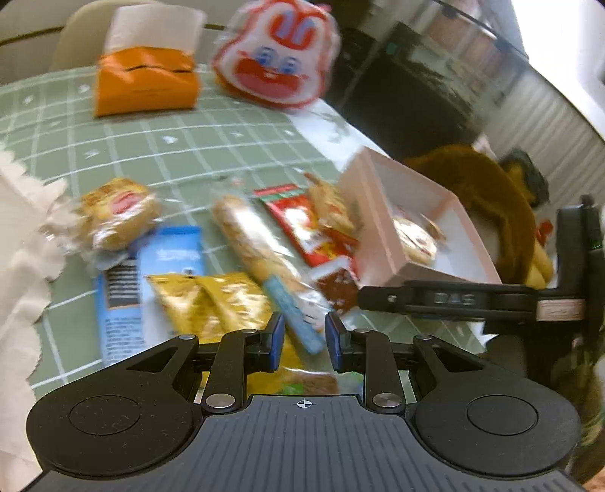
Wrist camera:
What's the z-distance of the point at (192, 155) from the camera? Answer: 11.7 inches
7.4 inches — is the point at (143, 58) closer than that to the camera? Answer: No
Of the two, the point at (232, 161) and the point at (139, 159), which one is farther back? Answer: The point at (232, 161)
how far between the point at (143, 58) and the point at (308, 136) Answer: 11.5 inches
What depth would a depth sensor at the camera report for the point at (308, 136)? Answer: 17.7 inches
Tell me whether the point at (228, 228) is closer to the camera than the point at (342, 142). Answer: Yes
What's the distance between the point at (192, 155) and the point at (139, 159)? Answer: 2.5 inches
